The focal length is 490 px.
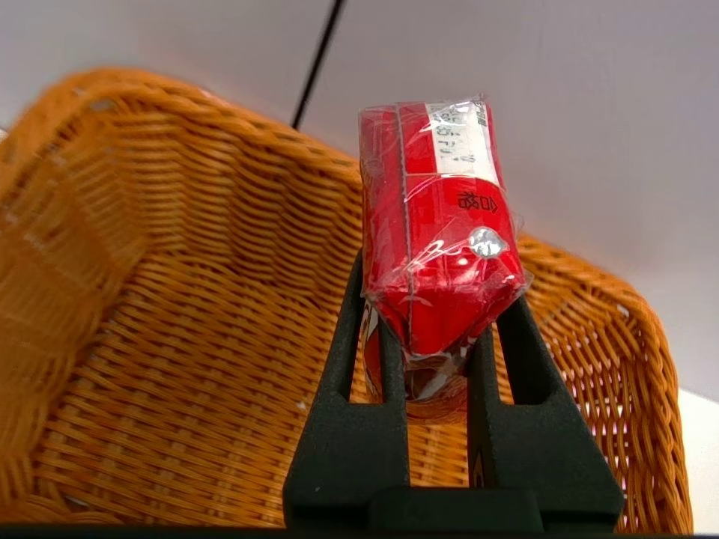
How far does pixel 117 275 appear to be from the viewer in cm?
23.0

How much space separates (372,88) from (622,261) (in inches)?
6.18

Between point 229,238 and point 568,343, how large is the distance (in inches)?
7.42

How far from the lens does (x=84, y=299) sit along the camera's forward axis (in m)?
0.212

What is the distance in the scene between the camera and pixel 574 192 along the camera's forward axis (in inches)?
8.29

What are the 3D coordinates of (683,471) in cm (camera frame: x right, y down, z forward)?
(14.2, 8.8, 20.4)

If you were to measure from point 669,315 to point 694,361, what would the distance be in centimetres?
6.8

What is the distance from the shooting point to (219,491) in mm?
217

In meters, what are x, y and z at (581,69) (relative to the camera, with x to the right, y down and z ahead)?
(0.075, -0.068, 0.161)

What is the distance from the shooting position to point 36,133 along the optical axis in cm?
17.1

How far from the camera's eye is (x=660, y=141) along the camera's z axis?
0.585 feet

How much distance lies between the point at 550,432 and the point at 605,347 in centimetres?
20.2

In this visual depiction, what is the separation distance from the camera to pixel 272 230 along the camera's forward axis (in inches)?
9.44

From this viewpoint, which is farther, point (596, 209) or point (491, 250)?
point (596, 209)

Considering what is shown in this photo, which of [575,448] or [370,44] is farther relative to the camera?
[370,44]

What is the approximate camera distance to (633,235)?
0.742ft

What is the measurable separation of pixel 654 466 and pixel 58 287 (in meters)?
0.262

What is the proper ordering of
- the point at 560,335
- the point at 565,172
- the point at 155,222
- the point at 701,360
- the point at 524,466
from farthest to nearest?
1. the point at 701,360
2. the point at 560,335
3. the point at 155,222
4. the point at 565,172
5. the point at 524,466

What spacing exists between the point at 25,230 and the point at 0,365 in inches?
1.92

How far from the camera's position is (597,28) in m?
0.148

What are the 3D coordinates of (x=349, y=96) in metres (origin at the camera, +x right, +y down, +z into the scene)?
(-0.004, -0.069, 0.193)

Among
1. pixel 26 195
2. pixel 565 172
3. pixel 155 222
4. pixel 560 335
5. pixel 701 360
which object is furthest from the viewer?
pixel 701 360

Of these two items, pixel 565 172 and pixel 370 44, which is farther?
pixel 565 172
